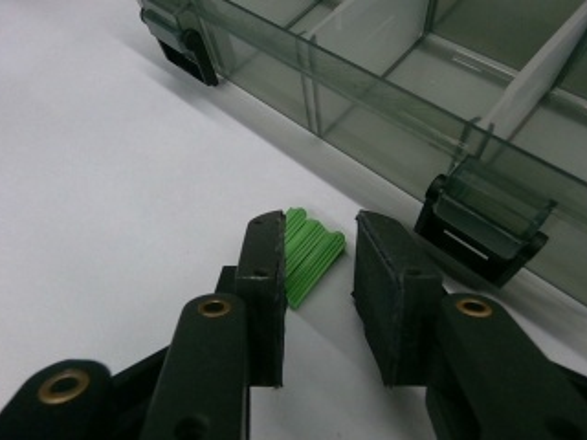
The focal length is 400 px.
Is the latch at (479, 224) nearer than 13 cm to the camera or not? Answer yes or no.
Yes
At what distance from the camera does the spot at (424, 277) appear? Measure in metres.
Roughly 0.068 m
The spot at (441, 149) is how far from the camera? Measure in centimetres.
Roughly 9.2 cm
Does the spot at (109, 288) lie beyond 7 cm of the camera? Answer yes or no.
Yes
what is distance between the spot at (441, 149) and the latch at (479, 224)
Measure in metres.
Roughly 0.019 m
